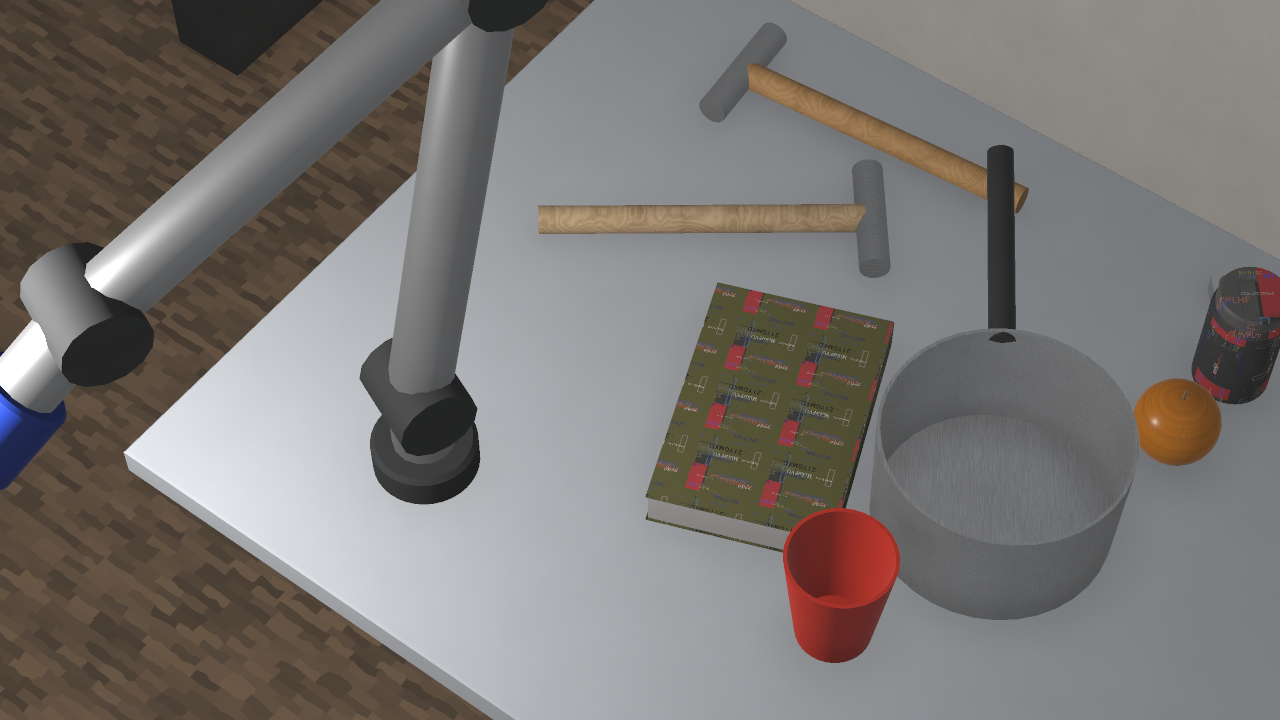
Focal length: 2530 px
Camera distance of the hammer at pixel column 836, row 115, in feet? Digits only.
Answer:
7.3
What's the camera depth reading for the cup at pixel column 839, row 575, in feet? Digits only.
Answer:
6.4
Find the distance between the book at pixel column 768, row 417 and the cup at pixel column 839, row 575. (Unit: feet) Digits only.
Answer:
0.5
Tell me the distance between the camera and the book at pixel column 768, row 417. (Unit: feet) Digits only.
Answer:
6.7
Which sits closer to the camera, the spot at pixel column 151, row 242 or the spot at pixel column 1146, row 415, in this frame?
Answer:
spot at pixel column 151, row 242
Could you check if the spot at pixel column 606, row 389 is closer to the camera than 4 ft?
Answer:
No
